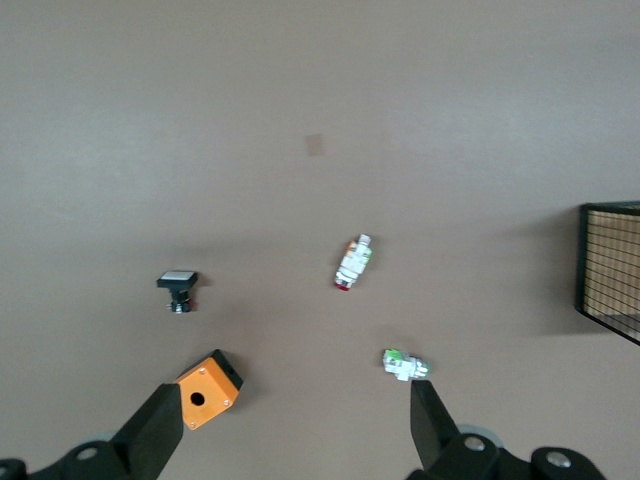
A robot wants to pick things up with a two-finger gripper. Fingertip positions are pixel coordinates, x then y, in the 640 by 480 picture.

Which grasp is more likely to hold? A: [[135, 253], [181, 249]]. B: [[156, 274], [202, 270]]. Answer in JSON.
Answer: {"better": "B", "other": "misses"}

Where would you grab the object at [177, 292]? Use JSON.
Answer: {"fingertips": [[158, 289], [204, 287]]}

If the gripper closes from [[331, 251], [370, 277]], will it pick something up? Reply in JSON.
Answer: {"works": true}

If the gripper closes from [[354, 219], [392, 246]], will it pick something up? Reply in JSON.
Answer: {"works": false, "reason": "slips"}

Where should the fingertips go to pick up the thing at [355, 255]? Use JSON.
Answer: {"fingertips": [[337, 252], [368, 268]]}

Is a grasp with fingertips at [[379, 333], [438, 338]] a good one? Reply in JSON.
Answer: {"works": false, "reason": "misses"}

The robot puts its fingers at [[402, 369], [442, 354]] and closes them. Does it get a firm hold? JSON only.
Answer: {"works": false, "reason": "finger_hits_object"}

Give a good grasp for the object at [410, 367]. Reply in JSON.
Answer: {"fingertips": [[376, 356], [433, 365]]}

